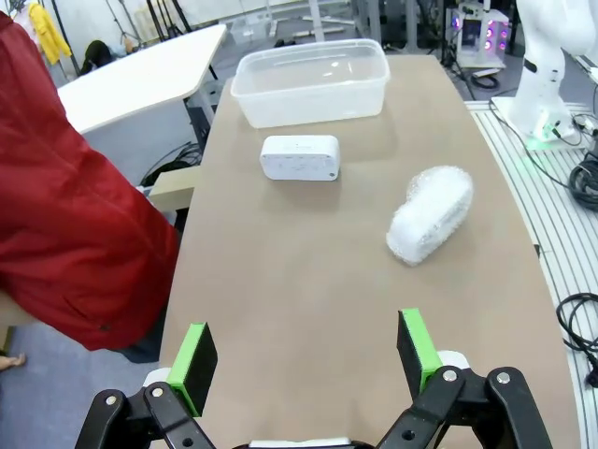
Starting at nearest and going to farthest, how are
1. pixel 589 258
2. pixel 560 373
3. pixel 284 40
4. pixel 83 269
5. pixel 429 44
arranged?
pixel 560 373, pixel 83 269, pixel 589 258, pixel 429 44, pixel 284 40

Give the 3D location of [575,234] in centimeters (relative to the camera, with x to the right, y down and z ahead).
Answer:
(61.8, 1.0, 58.9)

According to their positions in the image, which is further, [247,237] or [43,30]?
[43,30]

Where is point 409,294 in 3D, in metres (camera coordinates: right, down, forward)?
(0.155, 0.091, 0.462)

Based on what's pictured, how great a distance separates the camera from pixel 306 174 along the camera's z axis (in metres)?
0.599

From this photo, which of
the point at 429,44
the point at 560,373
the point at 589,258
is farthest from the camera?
the point at 429,44

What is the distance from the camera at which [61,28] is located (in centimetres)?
284.5

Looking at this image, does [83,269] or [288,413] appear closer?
[288,413]

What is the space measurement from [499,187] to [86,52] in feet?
14.717

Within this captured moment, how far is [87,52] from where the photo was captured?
3.166 metres

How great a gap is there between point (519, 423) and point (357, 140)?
2.090 feet

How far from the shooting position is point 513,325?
40.2cm

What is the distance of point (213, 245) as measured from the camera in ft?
1.859

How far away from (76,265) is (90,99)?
94.5 centimetres

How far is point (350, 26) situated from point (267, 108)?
3.135 m

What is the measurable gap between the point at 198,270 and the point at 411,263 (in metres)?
0.336

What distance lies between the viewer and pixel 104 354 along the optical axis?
4.653 feet

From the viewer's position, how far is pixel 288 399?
404mm

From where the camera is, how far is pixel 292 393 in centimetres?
40.9

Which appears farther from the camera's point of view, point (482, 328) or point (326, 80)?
point (326, 80)

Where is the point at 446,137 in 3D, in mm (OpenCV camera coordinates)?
(295, -188, 631)

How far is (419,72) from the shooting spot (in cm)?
77.9

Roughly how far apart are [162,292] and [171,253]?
0.294ft
